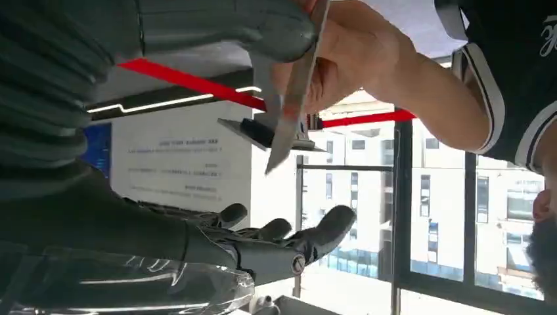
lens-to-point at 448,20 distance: 80.5 cm
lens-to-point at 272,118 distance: 120.3 cm
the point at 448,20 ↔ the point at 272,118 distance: 68.7 cm
